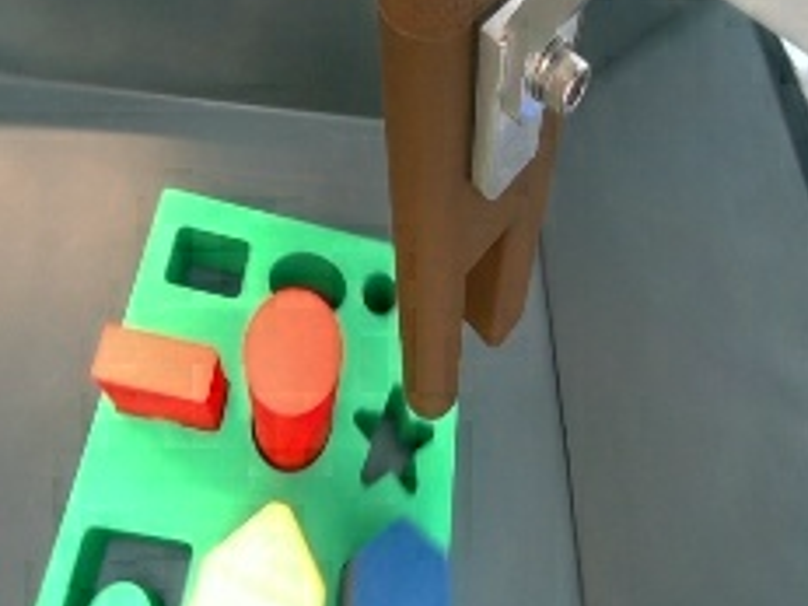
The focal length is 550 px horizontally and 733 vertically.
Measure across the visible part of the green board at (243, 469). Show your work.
Physical size ≈ 22.9 cm
Opposite edges: (95, 424), (449, 533)
Size in the image = √((449 - 95)² + (533 - 424)²) = 370 px
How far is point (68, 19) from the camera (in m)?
0.434
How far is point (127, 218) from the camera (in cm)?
43.5
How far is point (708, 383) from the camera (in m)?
0.391
